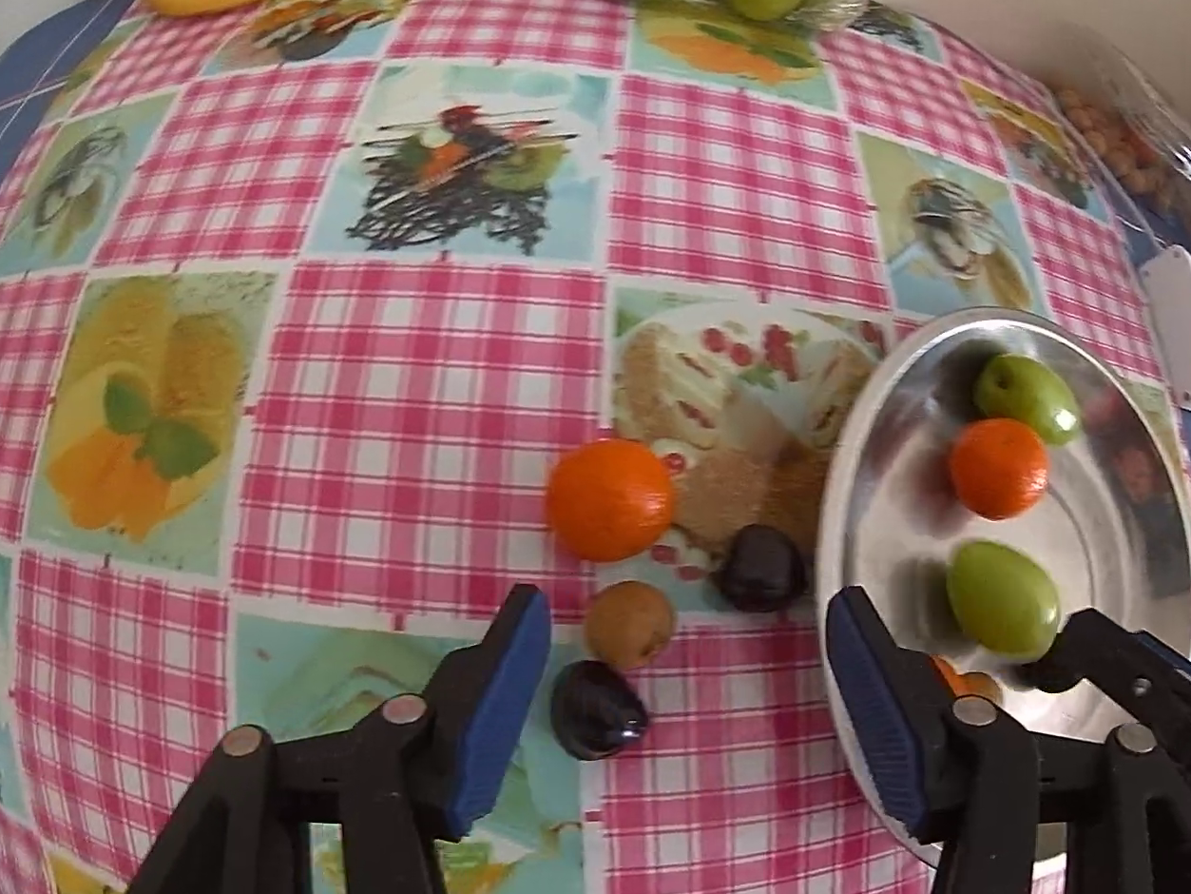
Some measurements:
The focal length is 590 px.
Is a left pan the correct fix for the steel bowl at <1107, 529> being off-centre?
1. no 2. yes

1

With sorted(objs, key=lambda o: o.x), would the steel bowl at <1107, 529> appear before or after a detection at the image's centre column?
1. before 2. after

2

